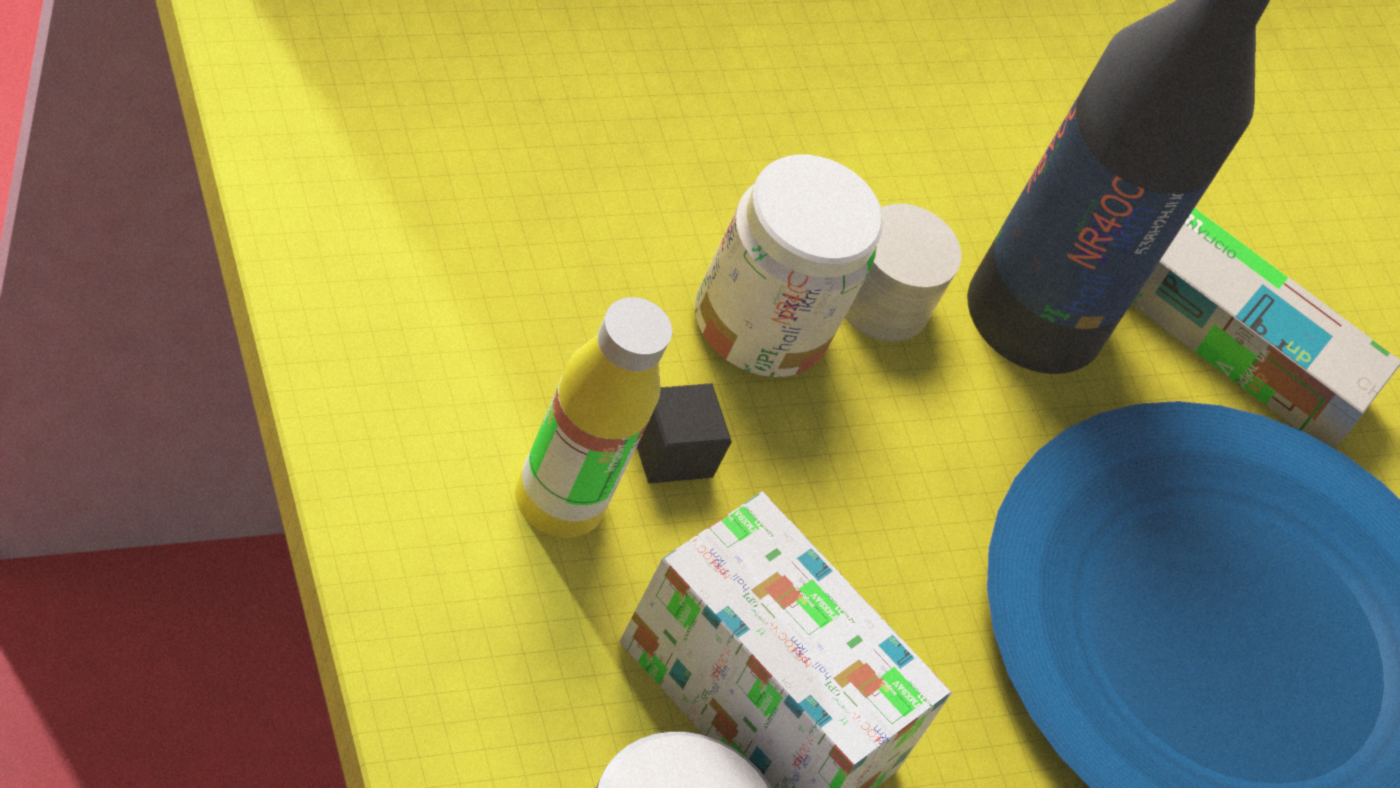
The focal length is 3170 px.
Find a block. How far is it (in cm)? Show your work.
Location: (684, 435)
Edge pixels: (679, 386), (687, 479)
Size in the image = sqrt((687 - 679)**2 + (479 - 386)**2) = 93 px
Actual size ~ 4.4 cm
Distance = focal length * actual size / size in the image = 3170 * 4.4 / 93 = 150.0 cm
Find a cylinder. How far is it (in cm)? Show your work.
Location: (905, 274)
Edge pixels: (885, 340), (928, 211)
Size in the image = sqrt((928 - 885)**2 + (340 - 211)**2) = 136 px
Actual size ~ 6.8 cm
Distance = focal length * actual size / size in the image = 3170 * 6.8 / 136 = 158.5 cm
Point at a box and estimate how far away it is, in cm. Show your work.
Location: (1265, 331)
Edge pixels: (1230, 377), (1298, 285)
Size in the image = sqrt((1298 - 1230)**2 + (377 - 285)**2) = 114 px
Actual size ~ 5.9 cm
Distance = focal length * actual size / size in the image = 3170 * 5.9 / 114 = 164.1 cm
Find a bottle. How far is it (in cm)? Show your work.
Location: (594, 421)
Edge pixels: (553, 396), (640, 437)
Size in the image = sqrt((640 - 553)**2 + (437 - 396)**2) = 96 px
Actual size ~ 4.3 cm
Distance = focal length * actual size / size in the image = 3170 * 4.3 / 96 = 142.0 cm
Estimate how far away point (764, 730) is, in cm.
139.2
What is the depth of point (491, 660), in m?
1.42
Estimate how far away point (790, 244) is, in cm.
148.1
